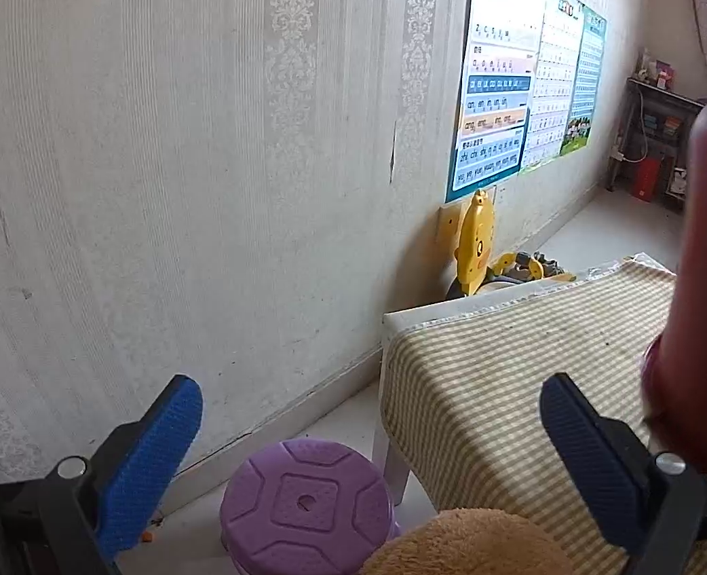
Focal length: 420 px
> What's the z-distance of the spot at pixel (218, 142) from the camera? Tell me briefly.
Maybe 45.4 centimeters.
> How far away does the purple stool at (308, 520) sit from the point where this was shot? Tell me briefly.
That's 48.3 centimeters.
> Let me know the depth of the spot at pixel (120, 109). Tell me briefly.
Close to 35.1 centimeters.
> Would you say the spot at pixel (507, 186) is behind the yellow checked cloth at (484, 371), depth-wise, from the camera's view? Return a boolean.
true
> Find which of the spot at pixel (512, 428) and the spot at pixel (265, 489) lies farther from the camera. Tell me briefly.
That's the spot at pixel (265, 489).
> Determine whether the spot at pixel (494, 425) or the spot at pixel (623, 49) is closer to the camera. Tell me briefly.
Closer: the spot at pixel (494, 425)
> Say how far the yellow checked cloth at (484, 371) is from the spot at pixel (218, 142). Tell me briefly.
Close to 39.3 centimeters.
